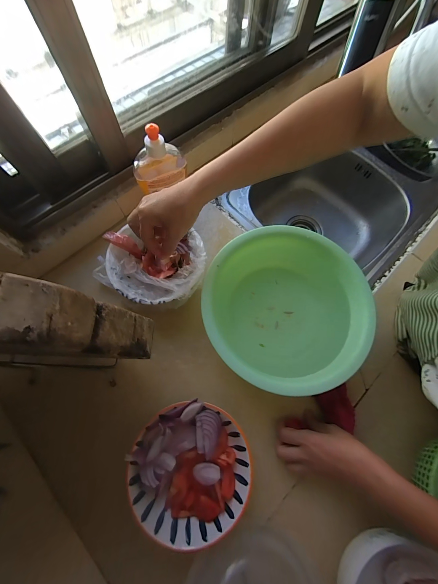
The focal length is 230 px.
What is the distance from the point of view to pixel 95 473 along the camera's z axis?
1.247ft

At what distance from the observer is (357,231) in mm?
692

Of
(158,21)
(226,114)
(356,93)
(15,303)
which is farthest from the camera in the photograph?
(158,21)

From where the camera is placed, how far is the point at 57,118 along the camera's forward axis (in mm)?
602

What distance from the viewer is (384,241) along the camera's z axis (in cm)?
58.0

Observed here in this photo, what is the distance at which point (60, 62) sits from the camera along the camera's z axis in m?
0.290

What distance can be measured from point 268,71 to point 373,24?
261 millimetres

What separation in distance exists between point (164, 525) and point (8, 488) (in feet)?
0.653

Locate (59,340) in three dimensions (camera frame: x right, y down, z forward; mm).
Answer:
(-109, 33, 156)

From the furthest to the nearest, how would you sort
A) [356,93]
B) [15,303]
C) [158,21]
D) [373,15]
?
[158,21] → [373,15] → [356,93] → [15,303]

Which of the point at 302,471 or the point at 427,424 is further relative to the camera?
the point at 427,424

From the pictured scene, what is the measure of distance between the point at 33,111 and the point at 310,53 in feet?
2.417

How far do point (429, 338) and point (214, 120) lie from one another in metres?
0.566

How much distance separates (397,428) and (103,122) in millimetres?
720

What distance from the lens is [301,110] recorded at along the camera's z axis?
25.9 centimetres

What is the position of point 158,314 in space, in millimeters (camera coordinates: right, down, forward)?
(-113, 41, 425)

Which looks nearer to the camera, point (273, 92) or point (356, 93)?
point (356, 93)

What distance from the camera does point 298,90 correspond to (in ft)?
1.963

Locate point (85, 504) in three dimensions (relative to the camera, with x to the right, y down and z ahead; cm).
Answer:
(-20.9, 33.2, 35.6)

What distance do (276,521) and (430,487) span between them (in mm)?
221

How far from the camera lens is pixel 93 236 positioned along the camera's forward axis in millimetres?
474

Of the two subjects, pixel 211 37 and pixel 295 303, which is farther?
pixel 211 37

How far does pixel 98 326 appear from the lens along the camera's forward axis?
190mm
